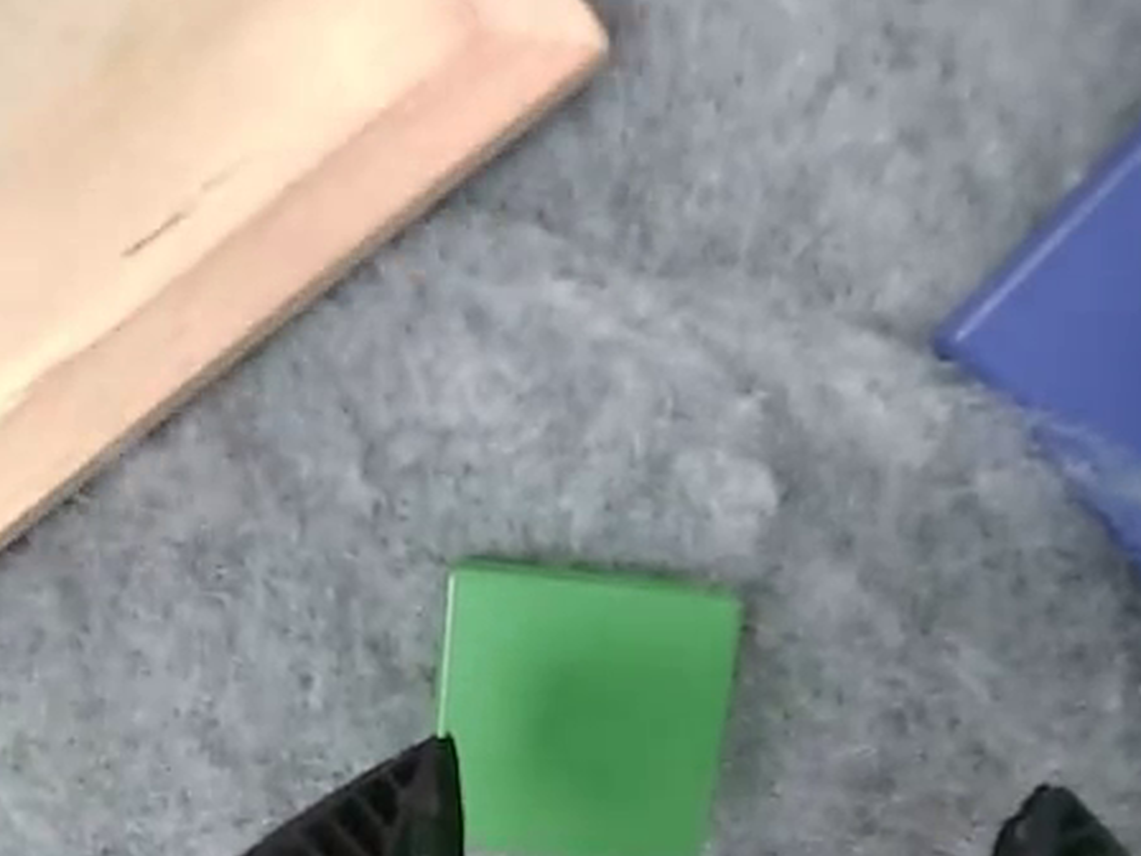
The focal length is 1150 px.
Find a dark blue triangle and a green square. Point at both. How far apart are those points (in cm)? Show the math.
Dark blue triangle: pixel (1139, 327), depth ≈ 13.5 cm
Green square: pixel (584, 712), depth ≈ 14.3 cm
Difference across the image ≈ 7.9 cm
Depth difference = 14.3 - 13.5 = 0.8 cm
Total distance = sqrt(difference across the image^2 + depth difference^2) = sqrt(7.9^2 + 0.8^2) = 7.9 cm
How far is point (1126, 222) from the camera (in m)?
0.13
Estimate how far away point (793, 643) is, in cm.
14.8
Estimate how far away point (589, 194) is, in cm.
13.7
